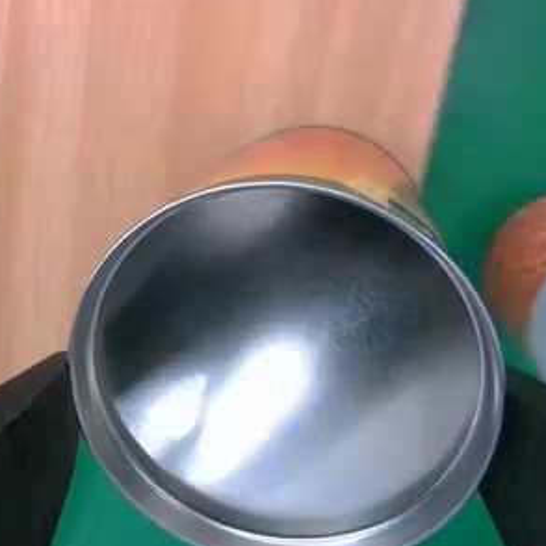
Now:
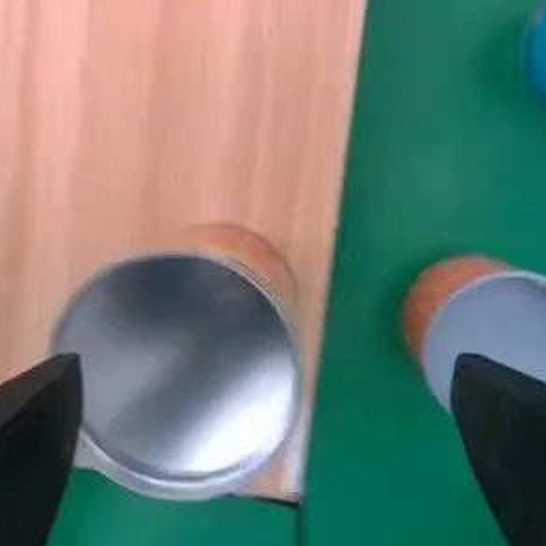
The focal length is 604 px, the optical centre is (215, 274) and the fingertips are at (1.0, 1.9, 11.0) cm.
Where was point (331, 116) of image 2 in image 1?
out of view
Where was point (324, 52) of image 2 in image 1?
out of view
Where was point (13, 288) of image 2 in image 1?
[7, 208]
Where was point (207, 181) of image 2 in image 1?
[262, 74]
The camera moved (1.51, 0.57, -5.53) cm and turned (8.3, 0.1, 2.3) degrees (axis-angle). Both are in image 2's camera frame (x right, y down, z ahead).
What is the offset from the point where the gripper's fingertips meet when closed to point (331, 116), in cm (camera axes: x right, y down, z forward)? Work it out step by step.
In image 1: out of view, so can't triangulate
Depth ≈ 23.4 cm
Right of the camera = (x − centre x) × depth / focal length = (331 − 215) × 23.4 / 604 = 4.5 cm
Down from the camera = (y − centre y) × depth / focal length = (116 − 274) × 23.4 / 604 = -6.1 cm
Offset = (right, down, depth) − fingertips = (4.5, -6.1, 23.4) − (1.0, 1.9, 11.0) = (3.5, -8.0, 12.4) cm
Is that point where the fingertips would close? no
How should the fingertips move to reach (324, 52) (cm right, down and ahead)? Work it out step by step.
In image 1: out of view, so can't triangulate
Depth ≈ 23.1 cm
Right of the camera = (x − centre x) × depth / focal length = (324 − 215) × 23.1 / 604 = 4.2 cm
Down from the camera = (y − centre y) × depth / focal length = (52 − 274) × 23.1 / 604 = -8.5 cm
Offset = (right, down, depth) − fingertips = (4.2, -8.5, 23.1) − (1.0, 1.9, 11.0) = (3.2, -10.4, 12.1) cm
Is that point where the fingertips would close? no
